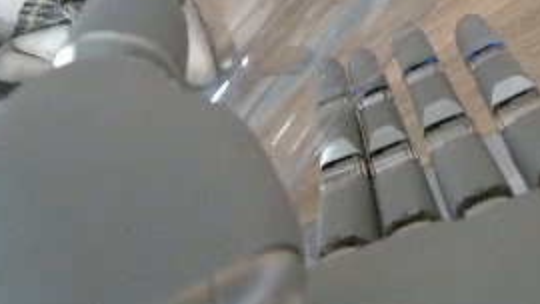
Estimate depth: the spot at pixel [53, 27]. -> Roughly 0.386 m.
How far into the scene is the spot at pixel [1, 11], counting from the camera? -> Roughly 0.385 m.
I want to know how far the spot at pixel [433, 31] is from the camera. -> Roughly 0.373 m.
From the camera, how far is the spot at pixel [17, 15]? -> Roughly 0.387 m.
Tell me the distance from the viewpoint to the spot at pixel [523, 39]. -> Roughly 0.366 m.
